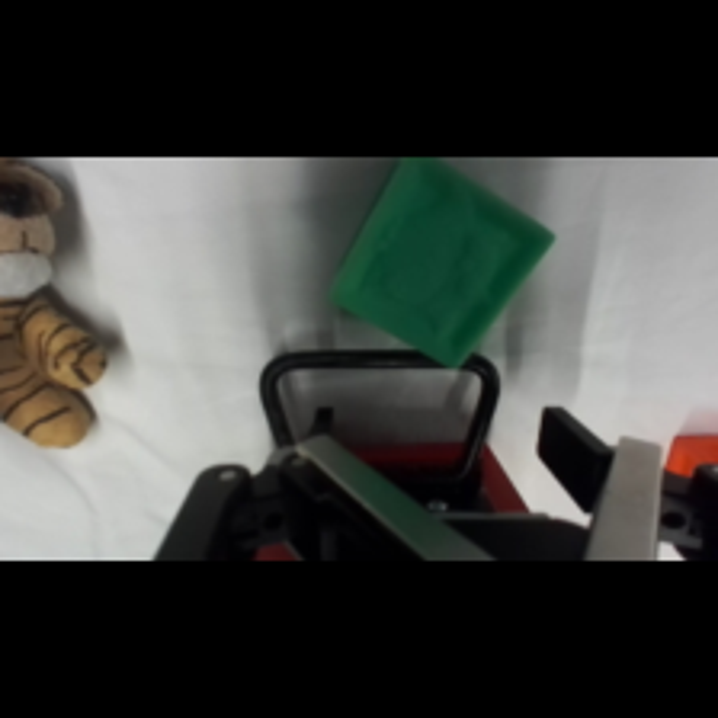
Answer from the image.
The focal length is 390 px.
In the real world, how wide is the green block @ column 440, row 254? Roughly 5.8 centimeters.
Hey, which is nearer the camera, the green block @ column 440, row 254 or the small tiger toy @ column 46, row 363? Closer: the green block
